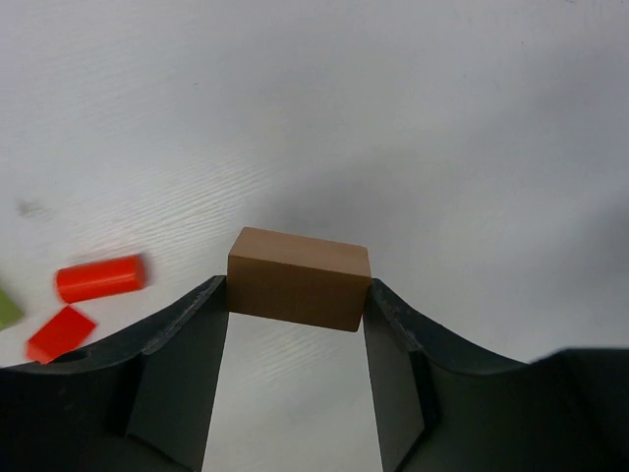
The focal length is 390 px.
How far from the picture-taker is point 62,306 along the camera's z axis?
26.5 centimetres

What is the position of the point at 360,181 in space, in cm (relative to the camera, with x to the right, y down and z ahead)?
(3.7, -4.6, 28.9)

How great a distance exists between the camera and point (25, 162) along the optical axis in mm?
255

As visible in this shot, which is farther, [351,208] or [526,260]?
[526,260]

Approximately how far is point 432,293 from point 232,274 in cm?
20.9

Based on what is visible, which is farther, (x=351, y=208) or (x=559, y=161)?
(x=559, y=161)

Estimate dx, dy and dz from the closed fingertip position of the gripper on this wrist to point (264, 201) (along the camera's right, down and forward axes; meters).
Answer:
(-0.028, -0.047, 0.131)

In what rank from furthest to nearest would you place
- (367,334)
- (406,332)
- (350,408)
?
1. (350,408)
2. (367,334)
3. (406,332)

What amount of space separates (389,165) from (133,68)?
0.636 ft

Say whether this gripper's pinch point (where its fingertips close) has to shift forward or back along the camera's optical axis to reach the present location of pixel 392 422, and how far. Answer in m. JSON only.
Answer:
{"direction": "back", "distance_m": 0.053}

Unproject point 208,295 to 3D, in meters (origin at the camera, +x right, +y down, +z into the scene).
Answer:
(-0.032, 0.017, 0.120)

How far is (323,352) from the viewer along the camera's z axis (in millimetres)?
296

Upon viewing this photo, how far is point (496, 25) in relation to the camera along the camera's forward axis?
29.5cm

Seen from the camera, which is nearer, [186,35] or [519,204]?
[186,35]

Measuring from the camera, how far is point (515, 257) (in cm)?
31.4

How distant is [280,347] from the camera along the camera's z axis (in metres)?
0.29

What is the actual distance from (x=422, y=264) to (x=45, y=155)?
281mm

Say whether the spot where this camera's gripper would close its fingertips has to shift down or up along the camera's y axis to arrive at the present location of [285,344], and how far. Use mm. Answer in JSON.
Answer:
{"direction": "down", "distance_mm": 61}

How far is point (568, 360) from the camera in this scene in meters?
0.04

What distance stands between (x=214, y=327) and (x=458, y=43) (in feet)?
0.94

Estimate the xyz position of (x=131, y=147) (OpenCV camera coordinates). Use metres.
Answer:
(-0.124, -0.066, 0.264)

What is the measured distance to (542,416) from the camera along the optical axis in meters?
0.04

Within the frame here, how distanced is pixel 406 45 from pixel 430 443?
289mm

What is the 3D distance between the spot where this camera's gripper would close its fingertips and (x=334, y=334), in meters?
0.16

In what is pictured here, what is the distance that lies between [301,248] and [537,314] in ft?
0.87

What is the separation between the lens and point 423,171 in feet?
0.97

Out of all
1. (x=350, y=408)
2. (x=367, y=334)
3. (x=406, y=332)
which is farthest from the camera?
(x=350, y=408)
